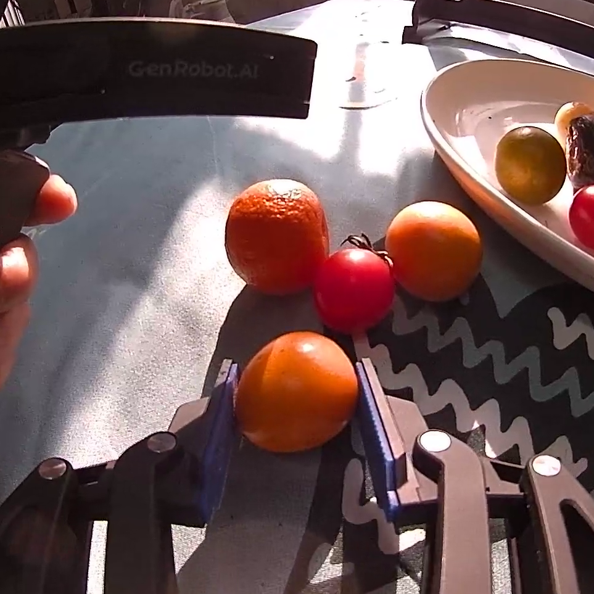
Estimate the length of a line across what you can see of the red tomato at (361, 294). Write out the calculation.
Physical size ≈ 3.1 cm
Endpoints: (326, 259), (385, 317)
Size in pixels = sqrt((385 - 326)^2 + (317 - 259)^2) = 83 px
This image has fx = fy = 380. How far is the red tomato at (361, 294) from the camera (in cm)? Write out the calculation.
Distance from the camera = focal length * physical size / size in pixels = 380 * 3.1 / 83 = 14.2 cm
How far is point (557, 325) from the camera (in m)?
0.128
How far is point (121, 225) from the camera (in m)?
0.209
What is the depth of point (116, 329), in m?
0.160
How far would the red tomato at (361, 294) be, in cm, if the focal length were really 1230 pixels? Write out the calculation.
Distance from the camera = focal length * physical size / size in pixels = 1230 * 3.1 / 83 = 45.9 cm
